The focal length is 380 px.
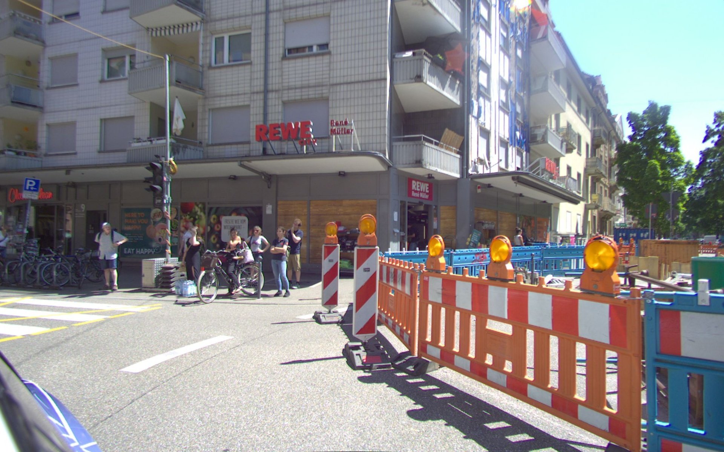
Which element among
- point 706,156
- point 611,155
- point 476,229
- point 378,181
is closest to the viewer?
point 378,181

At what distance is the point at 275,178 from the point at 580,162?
2804cm

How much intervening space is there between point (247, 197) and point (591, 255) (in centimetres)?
1191

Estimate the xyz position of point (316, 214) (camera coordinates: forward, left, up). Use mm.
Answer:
(12744, 1334, 325)

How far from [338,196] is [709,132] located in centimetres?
4198

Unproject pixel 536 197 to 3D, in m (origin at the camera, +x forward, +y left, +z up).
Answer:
(20.02, -9.56, 1.39)

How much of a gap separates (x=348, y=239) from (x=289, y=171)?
2.94m

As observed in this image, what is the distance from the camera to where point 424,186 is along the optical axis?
43.8 feet

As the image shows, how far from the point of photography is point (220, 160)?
37.8 feet

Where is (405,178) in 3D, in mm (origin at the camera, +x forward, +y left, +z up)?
(12402, -1622, 1480)

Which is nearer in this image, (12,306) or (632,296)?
(12,306)

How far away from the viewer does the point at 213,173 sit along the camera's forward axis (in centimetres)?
1303

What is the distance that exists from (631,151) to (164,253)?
3560 cm

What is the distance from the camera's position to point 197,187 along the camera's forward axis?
14040 millimetres

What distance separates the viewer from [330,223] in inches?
496

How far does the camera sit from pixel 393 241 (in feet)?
39.4

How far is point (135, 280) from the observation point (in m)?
11.9

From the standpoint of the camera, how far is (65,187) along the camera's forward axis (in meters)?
15.3

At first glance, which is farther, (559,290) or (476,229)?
(476,229)

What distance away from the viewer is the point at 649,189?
2973cm

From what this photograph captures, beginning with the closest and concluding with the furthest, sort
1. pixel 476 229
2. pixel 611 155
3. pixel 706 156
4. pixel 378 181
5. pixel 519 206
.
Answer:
pixel 378 181
pixel 476 229
pixel 519 206
pixel 611 155
pixel 706 156

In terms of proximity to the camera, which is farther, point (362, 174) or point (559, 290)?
point (362, 174)

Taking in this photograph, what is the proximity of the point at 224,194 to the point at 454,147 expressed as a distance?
8536 millimetres
